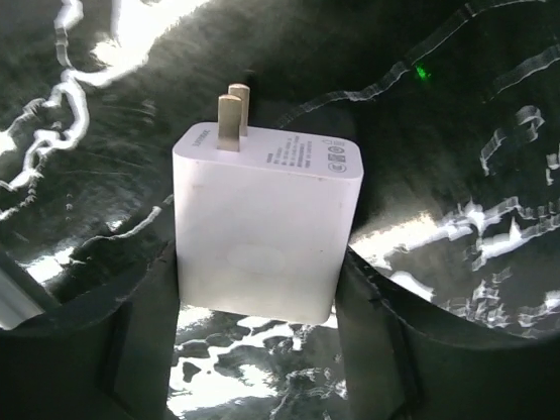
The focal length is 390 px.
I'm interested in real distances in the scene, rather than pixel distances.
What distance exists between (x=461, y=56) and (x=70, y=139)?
0.135 m

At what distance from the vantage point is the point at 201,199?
114mm

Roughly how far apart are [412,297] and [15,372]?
0.313ft

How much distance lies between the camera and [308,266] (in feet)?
0.402

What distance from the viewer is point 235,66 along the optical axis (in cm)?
12.4

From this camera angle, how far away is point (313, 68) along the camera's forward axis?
12.2 cm

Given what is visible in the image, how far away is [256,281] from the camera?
0.127 meters

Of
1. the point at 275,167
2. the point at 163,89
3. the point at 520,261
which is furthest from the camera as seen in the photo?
the point at 520,261

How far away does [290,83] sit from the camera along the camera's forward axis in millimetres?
125

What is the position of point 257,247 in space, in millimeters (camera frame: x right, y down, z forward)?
(-7, 12, 121)

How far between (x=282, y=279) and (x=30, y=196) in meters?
0.111

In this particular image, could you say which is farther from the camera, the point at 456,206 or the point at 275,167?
the point at 456,206

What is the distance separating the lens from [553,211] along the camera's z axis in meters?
0.140

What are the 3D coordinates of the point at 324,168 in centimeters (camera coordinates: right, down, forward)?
(1.2, -1.2, 11.1)

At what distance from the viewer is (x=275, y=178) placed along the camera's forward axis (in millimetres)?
109

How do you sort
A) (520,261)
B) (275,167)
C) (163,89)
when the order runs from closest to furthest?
(275,167)
(163,89)
(520,261)

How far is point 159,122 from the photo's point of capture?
0.136 m

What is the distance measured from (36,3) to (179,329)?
0.469ft

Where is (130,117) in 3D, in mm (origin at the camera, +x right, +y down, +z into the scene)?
(-53, -32, 136)

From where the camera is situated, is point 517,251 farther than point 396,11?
Yes

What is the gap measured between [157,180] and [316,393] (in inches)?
5.29

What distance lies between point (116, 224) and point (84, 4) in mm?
82

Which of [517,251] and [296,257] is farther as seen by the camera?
[517,251]
